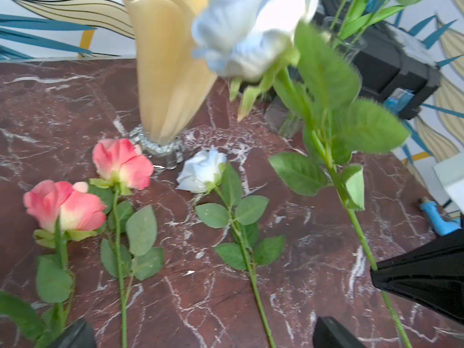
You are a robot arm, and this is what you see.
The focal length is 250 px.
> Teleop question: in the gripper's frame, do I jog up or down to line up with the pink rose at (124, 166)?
down
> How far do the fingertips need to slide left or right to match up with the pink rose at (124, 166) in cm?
left by 10.5
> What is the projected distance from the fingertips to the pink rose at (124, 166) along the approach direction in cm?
24.1
